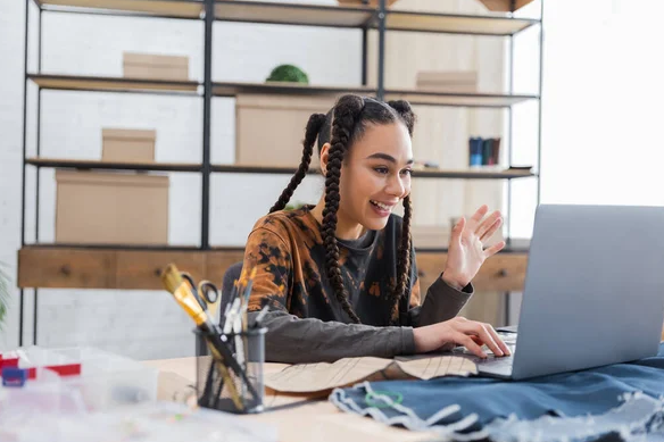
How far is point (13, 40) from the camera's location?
3.56 meters

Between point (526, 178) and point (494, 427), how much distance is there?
3175 millimetres

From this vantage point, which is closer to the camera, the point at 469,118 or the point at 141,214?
the point at 141,214

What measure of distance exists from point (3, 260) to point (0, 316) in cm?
67

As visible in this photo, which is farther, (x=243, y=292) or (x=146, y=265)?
(x=146, y=265)

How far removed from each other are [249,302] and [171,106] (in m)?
2.78

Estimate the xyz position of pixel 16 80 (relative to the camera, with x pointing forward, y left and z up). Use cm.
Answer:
(358, 153, 68)

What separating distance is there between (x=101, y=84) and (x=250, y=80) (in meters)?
0.88

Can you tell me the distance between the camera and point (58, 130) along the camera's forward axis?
3.68 metres

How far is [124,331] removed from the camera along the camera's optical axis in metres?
3.82

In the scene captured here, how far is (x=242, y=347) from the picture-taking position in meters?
0.80

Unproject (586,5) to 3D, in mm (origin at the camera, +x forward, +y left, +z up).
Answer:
(3403, -1174, 998)

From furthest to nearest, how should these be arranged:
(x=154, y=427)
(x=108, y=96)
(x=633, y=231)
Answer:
(x=108, y=96)
(x=633, y=231)
(x=154, y=427)

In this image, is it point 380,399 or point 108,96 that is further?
point 108,96

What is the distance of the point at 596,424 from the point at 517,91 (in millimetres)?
3348

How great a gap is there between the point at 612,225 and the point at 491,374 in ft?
0.81

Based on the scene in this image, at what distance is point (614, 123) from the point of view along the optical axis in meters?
3.18

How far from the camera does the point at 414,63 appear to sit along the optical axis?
4024mm

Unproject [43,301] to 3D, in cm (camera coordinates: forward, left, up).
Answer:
(371, 145, -41)

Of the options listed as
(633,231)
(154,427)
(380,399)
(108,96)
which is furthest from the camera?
(108,96)

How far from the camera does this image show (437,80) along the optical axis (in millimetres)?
3438

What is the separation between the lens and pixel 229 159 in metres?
3.95

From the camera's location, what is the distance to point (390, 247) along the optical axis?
1658 millimetres
